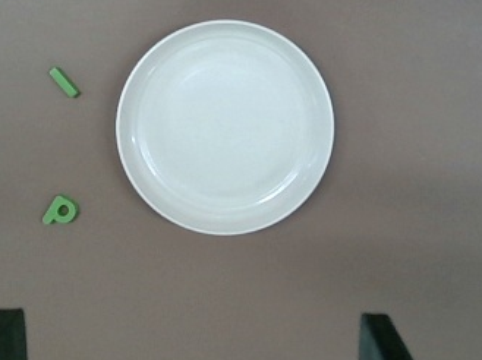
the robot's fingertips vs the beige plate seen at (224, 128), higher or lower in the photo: lower
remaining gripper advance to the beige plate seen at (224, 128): 38 cm
